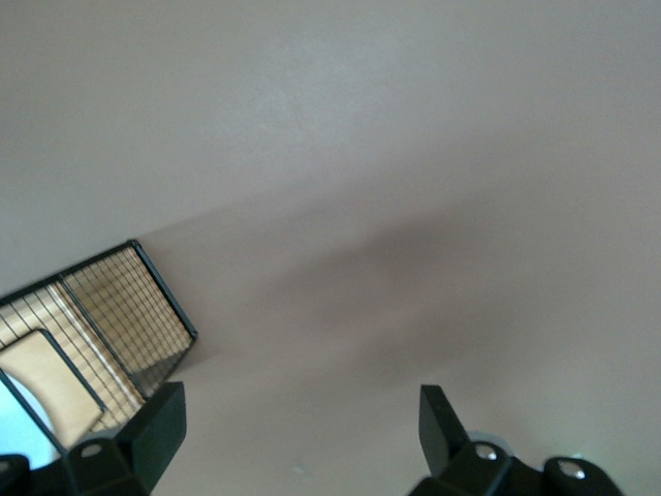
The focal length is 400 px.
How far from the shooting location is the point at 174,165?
487mm

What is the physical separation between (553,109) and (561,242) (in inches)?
6.45

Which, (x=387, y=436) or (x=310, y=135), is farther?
(x=387, y=436)

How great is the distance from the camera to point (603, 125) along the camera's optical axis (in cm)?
46.6

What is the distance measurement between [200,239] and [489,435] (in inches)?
19.58

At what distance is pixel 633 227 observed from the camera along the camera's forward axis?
19.62 inches

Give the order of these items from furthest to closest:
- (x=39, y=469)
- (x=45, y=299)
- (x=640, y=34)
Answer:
(x=640, y=34) > (x=45, y=299) > (x=39, y=469)

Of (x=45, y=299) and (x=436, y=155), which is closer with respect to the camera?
(x=45, y=299)

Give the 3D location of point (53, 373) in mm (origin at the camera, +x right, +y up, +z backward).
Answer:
(-246, -109, -347)

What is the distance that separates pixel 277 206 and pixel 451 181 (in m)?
0.22

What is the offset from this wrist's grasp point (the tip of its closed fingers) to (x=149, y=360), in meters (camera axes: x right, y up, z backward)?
(-0.196, -0.064, -0.283)

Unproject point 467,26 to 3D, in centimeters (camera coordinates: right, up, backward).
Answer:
(14.9, 24.8, -44.1)

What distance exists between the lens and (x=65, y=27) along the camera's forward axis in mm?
448

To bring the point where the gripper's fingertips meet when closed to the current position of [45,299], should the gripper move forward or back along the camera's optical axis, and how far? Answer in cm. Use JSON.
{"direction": "forward", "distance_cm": 19.6}

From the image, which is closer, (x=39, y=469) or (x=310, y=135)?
(x=39, y=469)

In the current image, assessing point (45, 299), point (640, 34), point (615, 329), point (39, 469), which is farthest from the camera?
point (615, 329)

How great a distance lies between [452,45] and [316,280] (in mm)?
321

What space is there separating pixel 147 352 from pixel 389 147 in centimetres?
36.8

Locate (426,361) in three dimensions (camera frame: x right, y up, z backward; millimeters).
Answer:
(129, -155, -553)

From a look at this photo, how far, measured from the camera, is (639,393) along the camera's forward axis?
562 mm

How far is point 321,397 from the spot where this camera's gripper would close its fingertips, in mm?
436

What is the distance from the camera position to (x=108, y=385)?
39.0cm

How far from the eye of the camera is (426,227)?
0.50 m

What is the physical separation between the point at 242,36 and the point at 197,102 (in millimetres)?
90

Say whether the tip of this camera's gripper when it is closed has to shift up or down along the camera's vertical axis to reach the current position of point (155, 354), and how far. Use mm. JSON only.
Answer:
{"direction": "down", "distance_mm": 63}

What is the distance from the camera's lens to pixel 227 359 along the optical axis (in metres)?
0.56

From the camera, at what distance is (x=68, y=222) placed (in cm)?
50.9
